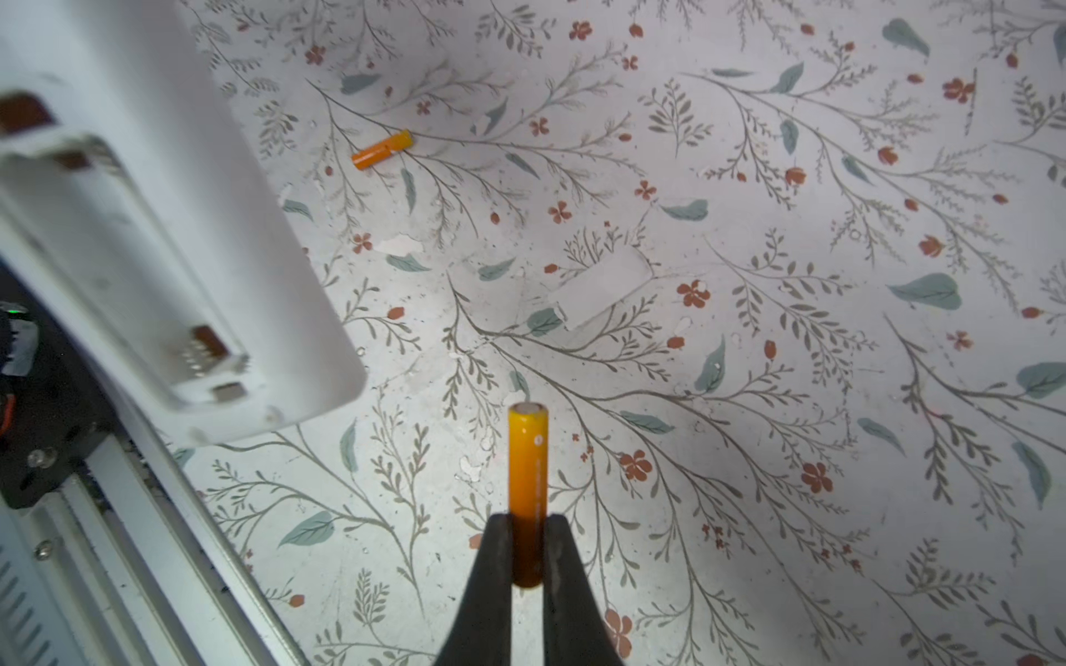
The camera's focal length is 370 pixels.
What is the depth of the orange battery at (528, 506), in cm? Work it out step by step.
Real size ≈ 4.1 cm
Edge pixels: (528, 402), (528, 587)
Size in pixels = 587 − 402 = 185 px
Depth = focal length × real size / size in pixels = 370 × 4.1 / 185 = 8.2 cm
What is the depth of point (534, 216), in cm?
24.0
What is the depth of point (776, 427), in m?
0.20
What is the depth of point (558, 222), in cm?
23.6
